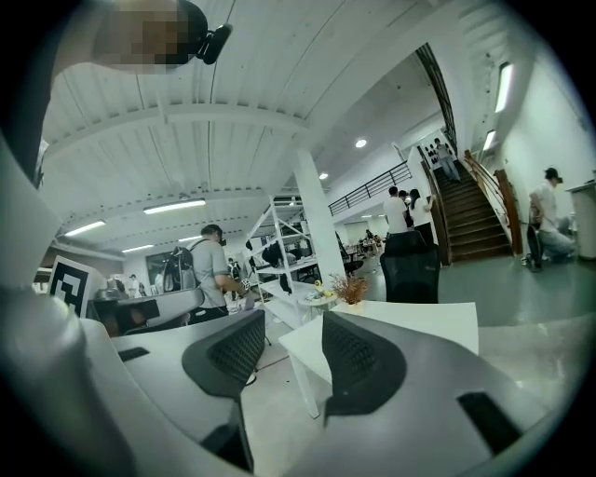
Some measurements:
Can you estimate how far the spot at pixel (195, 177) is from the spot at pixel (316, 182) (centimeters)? ~199 cm
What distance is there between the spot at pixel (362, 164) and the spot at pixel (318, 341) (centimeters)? ~780 cm
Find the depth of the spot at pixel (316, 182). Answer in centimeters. ~181 cm
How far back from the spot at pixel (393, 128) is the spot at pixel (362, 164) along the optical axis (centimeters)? ~191 cm
